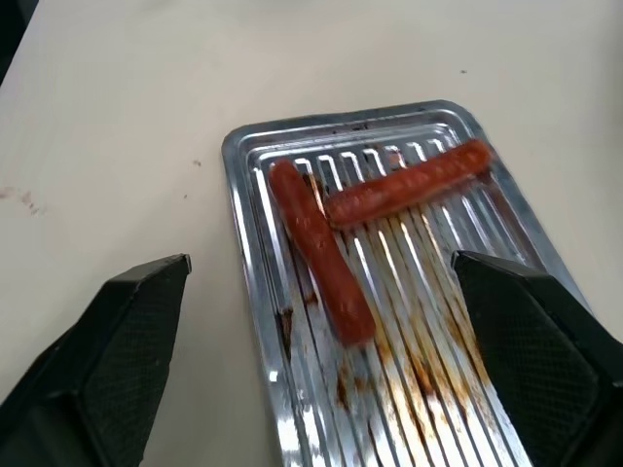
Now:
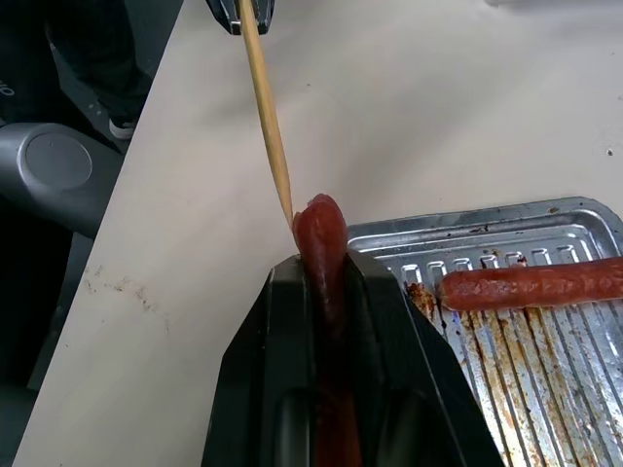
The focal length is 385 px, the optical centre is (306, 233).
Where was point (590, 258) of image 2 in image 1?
[450, 147]
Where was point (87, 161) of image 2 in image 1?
out of view
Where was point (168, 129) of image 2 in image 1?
[52, 49]
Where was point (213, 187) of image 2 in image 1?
[104, 100]
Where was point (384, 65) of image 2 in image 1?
[271, 0]
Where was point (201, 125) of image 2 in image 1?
[88, 46]
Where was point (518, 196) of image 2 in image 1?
[393, 104]
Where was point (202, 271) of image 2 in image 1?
[96, 175]
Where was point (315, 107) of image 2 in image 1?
[207, 32]
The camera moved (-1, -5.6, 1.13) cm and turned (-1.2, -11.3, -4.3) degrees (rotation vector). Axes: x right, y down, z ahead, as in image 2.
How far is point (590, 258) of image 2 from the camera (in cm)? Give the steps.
Same point in image 1: (450, 147)
Lens distortion: small
With the camera's turn undone = (450, 147) rotated by (1.2, 11.3, 4.3) degrees = (553, 144)
Shift in y = 144 - 258 = -114 px
Pixels from centre = 144 - 233 = -89 px
Depth = (focal length * move down - pixels from centre * move ahead) / shift = (385 * (-5.6) - (-89) * 1.13) / (-114) = (-2156 - (-100.57)) / (-114) = -2055.43 / (-114) = 18.0 cm
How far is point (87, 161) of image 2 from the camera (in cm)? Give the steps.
Same point in image 1: out of view, so can't triangulate
Estimated depth: about 35.7 cm
